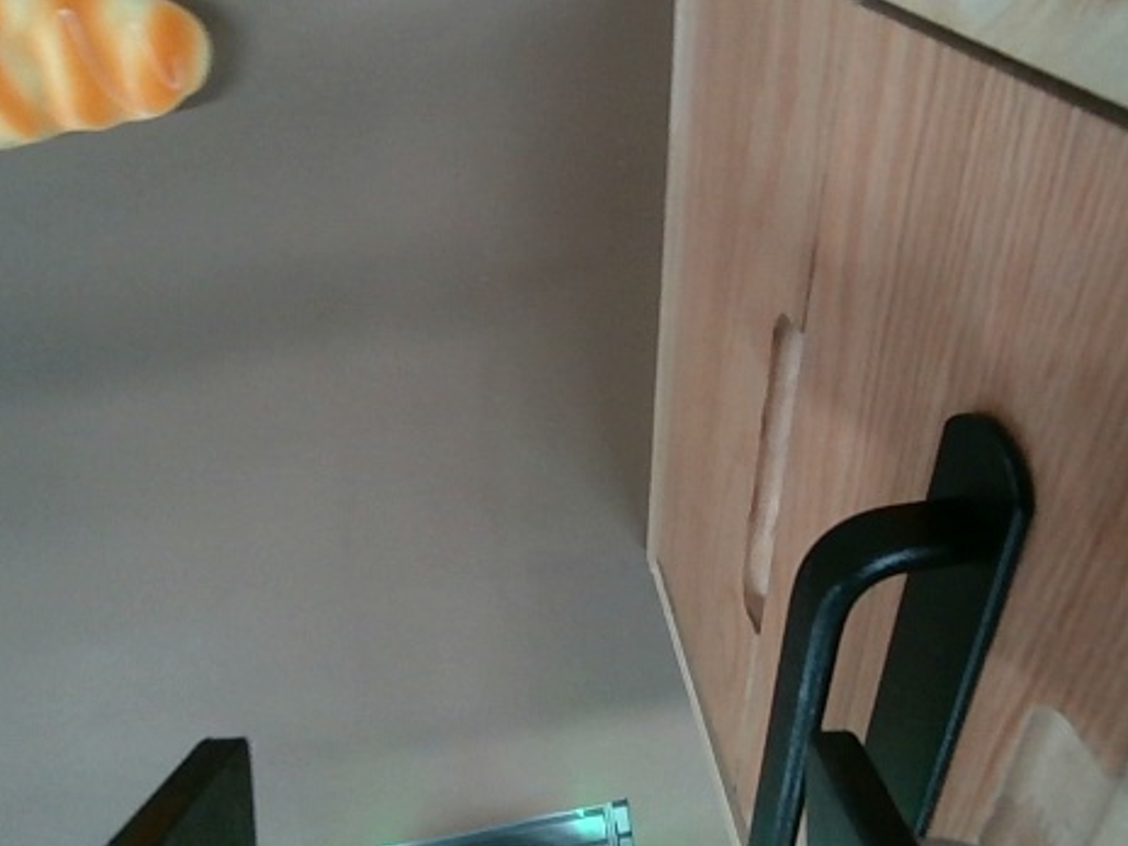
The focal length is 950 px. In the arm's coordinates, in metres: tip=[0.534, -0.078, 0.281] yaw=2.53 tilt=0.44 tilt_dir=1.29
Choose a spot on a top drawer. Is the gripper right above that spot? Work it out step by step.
Top drawer: at (951, 390)
Spot straight below the gripper: (457, 164)
Offset right in the image ≈ 0.093 m
Offset up in the image ≈ 0.030 m, after correcting for the viewing angle (in raw pixels, the point is below the landing spot)
Image right, in the arm's axes = (cos(yaw), sin(yaw)) = (cos(2.53), sin(2.53)) = (-0.819, 0.574)
Image up, in the arm's axes = (-sin(yaw), cos(yaw)) = (-0.574, -0.819)
Move = offset right * image right + offset up * image up = 0.093 * (-0.819, 0.574) + 0.030 * (-0.574, -0.819) = (-0.093, 0.029) m
New position = tip + move = (0.534, -0.078) + (-0.093, 0.029) = (0.441, -0.049) m
Length of the move = sqrt((-0.093)^2 + 0.029^2) = 0.097 m
Lined up (within 0.02 m)? 0.097 >= 0.02, so no
